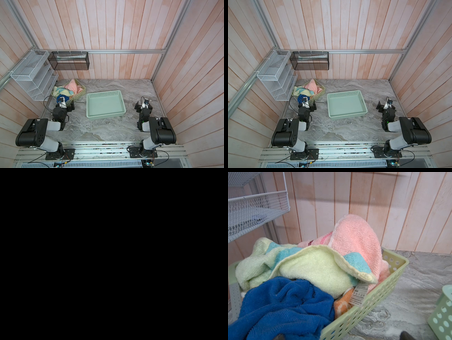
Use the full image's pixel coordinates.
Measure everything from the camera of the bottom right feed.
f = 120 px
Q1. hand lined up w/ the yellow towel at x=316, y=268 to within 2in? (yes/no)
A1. yes

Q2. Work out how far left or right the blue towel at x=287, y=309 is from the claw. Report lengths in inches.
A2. 2.2 to the left

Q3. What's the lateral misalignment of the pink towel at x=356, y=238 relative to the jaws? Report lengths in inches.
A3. 1.2 to the right

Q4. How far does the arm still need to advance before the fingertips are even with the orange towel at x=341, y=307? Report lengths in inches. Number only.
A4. 2.3

